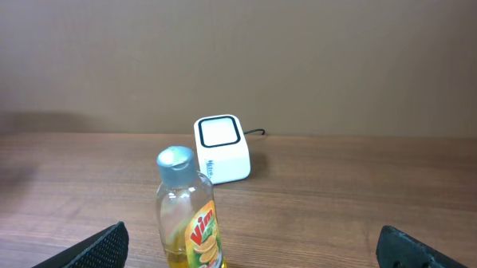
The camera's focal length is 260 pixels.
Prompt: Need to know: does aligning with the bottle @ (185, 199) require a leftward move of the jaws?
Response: Yes.

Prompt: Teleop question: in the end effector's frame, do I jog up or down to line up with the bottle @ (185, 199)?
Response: Down.

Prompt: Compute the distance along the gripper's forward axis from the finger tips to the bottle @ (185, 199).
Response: 115 mm.

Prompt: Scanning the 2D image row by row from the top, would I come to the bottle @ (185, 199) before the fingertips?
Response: Yes.

